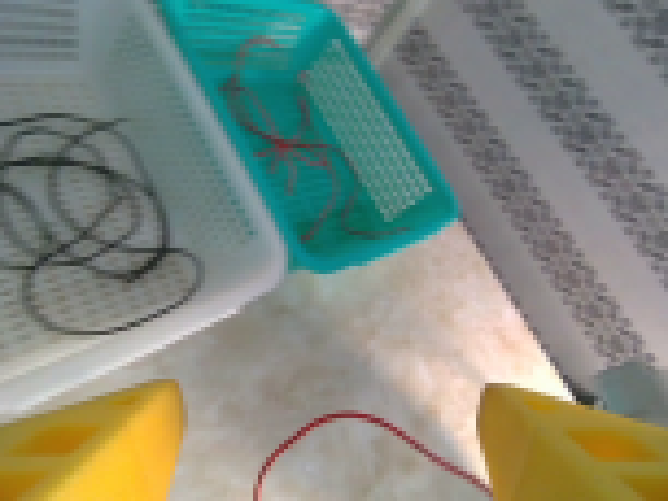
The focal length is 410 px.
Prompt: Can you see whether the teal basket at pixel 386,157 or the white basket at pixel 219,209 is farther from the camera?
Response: the teal basket

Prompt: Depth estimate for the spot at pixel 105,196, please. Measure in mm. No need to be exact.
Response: 380 millimetres

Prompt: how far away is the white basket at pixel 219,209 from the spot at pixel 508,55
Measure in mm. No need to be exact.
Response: 525 millimetres

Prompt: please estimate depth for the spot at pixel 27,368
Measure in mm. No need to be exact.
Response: 296 millimetres

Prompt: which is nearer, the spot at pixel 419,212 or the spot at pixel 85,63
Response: the spot at pixel 85,63

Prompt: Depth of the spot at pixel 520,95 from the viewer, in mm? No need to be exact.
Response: 627 millimetres

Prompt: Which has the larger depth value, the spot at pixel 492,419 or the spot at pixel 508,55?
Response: the spot at pixel 508,55

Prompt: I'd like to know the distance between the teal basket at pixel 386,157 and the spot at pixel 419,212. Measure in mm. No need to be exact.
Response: 87 millimetres

